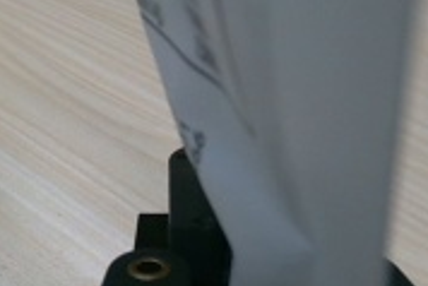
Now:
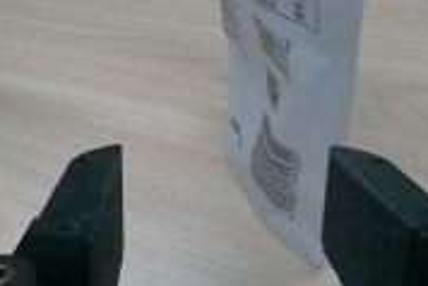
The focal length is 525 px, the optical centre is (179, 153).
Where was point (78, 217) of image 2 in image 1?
on the gripper
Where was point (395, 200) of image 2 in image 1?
on the gripper
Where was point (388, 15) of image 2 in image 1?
out of view
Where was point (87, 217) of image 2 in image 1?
on the gripper
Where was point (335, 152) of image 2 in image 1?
on the gripper
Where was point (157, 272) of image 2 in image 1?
out of view
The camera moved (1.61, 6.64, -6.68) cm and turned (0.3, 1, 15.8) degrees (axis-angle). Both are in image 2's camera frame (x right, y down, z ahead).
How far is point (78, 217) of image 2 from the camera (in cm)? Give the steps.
In image 1: it moves with the camera, so can't triangulate
Depth ≈ 7.5 cm
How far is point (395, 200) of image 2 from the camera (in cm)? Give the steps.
In image 1: it moves with the camera, so can't triangulate
Depth ≈ 7.8 cm
